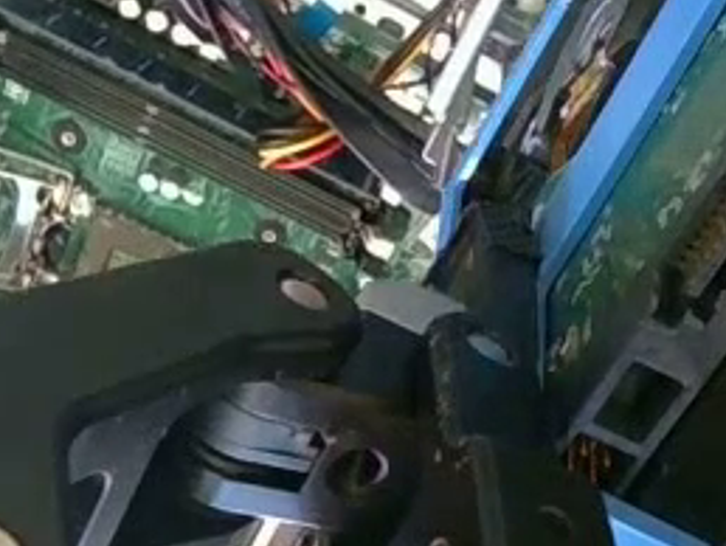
sensor-to-spot at pixel x=144, y=477 distance (cm)	10
sensor-to-spot at pixel x=586, y=282 distance (cm)	13
sensor-to-spot at pixel x=170, y=218 distance (cm)	42
